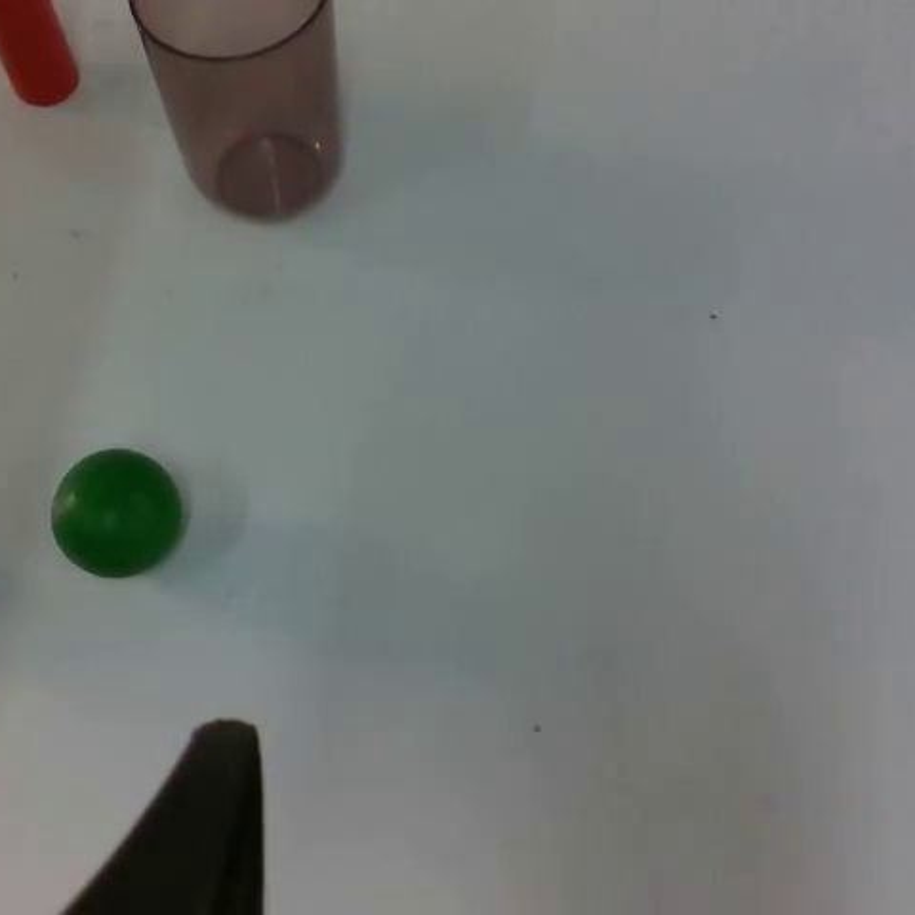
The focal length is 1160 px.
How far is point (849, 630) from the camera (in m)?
0.38
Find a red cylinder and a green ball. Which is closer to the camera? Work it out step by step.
Red cylinder: pixel (27, 33), depth: about 47.1 cm
Green ball: pixel (115, 509), depth: about 38.4 cm
Depths: 38.4 < 47.1
Closer: green ball
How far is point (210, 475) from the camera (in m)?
0.43
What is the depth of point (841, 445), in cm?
41.1
